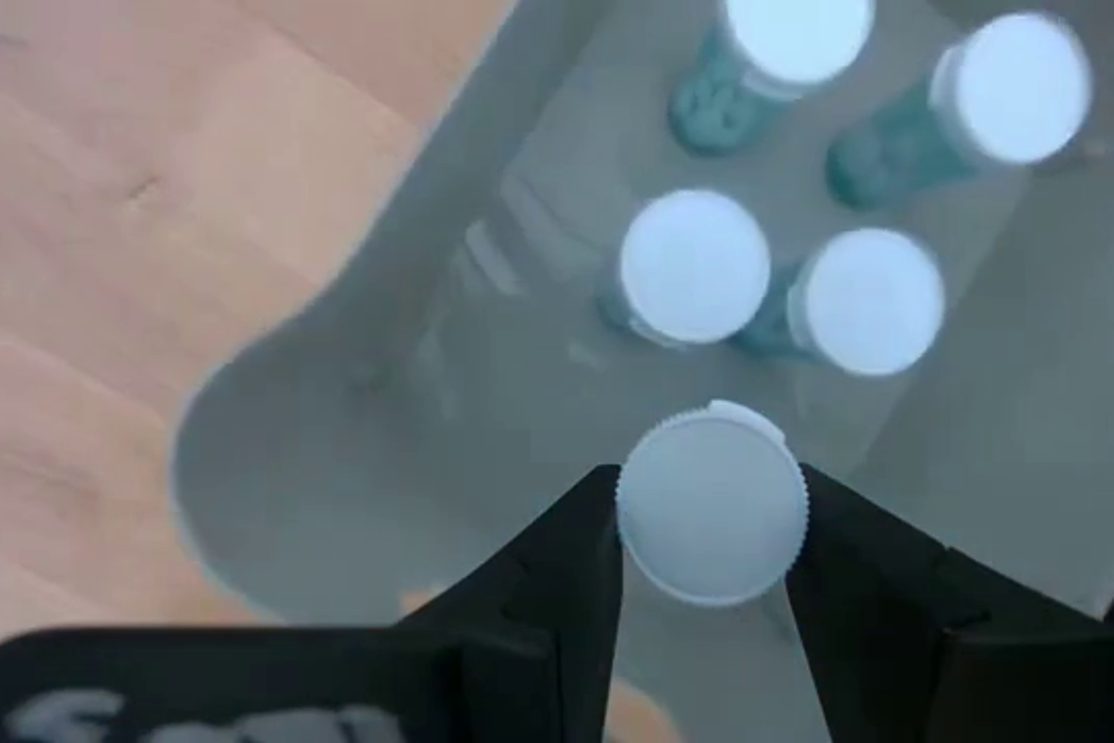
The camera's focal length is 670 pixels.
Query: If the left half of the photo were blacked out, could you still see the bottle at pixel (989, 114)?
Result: yes
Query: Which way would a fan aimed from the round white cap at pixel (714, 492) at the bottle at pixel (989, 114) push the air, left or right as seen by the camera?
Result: right
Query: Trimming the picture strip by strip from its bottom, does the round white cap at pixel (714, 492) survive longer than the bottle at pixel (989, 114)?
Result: no
